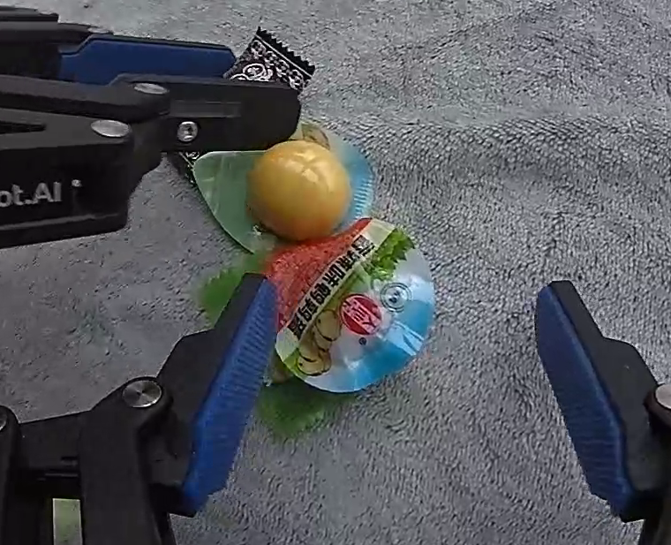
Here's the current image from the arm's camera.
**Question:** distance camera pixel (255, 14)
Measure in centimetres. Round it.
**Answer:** 18 centimetres

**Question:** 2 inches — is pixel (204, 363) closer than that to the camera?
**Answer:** no

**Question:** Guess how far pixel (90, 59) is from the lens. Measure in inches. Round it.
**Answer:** 5 inches

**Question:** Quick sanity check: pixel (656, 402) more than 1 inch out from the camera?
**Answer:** yes

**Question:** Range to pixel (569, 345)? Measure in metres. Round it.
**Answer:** 0.09 metres

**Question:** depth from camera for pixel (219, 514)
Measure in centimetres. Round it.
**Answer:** 14 centimetres

